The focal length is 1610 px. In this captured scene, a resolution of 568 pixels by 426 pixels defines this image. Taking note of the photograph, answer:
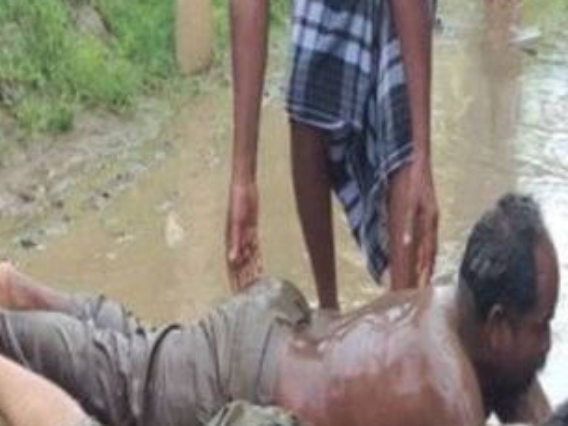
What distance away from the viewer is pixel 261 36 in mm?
3385

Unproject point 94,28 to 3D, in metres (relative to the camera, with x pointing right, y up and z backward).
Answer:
(-0.69, 0.67, -5.95)

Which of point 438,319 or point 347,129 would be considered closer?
point 438,319

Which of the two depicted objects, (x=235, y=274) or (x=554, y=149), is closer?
(x=235, y=274)

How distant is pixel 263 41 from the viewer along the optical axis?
11.1 feet

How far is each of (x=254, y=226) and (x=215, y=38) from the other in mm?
2981

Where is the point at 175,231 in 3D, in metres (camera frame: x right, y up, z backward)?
(-0.30, -0.05, -4.55)

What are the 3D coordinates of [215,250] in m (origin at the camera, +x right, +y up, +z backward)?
(-0.19, -0.10, -4.42)

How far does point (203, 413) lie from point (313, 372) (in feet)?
0.93

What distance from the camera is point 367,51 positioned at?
10.8 feet

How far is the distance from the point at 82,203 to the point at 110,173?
0.93ft

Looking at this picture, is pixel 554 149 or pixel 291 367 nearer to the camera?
pixel 291 367

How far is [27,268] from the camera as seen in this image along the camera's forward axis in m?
4.26

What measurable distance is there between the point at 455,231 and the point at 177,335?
5.23 feet

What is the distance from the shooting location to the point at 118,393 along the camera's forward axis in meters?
3.11

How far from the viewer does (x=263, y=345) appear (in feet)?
9.55

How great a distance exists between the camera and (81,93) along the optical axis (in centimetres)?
543

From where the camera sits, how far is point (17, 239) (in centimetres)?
446

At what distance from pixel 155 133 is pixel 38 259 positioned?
1.16 meters

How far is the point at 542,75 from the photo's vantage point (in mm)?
6203

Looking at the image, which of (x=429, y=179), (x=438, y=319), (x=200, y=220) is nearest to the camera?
(x=438, y=319)

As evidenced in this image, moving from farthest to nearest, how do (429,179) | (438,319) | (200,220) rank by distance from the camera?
(200,220) > (429,179) > (438,319)

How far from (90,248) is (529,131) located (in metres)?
1.76
